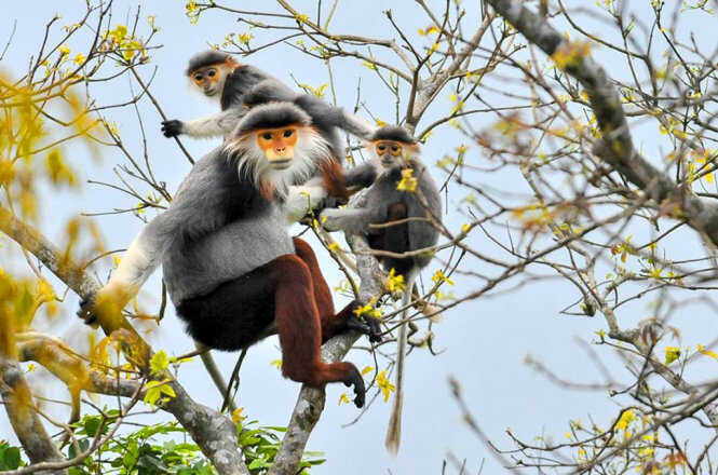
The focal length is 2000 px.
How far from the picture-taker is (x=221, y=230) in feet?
28.0

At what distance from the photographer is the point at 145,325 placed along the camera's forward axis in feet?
23.1

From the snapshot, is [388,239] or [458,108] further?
[388,239]

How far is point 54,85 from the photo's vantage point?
689cm

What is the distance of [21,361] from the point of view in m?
7.77

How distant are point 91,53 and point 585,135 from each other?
14.3ft

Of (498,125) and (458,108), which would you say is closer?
(498,125)

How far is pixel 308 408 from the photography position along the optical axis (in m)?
7.64

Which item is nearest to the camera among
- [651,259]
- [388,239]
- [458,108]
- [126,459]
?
[651,259]

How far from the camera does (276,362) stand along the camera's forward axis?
8.20m

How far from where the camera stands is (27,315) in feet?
17.8

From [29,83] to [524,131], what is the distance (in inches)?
113

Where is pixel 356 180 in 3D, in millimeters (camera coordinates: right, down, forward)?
(-11, -298, 10516)

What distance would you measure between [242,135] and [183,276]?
0.69 metres

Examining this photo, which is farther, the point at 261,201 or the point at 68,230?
the point at 261,201

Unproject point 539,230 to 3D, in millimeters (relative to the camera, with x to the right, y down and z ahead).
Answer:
(449, -17, 4973)

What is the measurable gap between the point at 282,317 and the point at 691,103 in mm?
2972

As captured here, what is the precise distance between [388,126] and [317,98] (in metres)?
1.41

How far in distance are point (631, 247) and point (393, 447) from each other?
11.3 ft

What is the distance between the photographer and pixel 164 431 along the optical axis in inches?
337

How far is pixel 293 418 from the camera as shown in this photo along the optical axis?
25.0 feet

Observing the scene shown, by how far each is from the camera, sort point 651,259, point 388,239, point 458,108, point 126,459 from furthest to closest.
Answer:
point 388,239, point 126,459, point 458,108, point 651,259

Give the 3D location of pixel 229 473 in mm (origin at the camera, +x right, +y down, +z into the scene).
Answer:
(-499, 908, 7695)
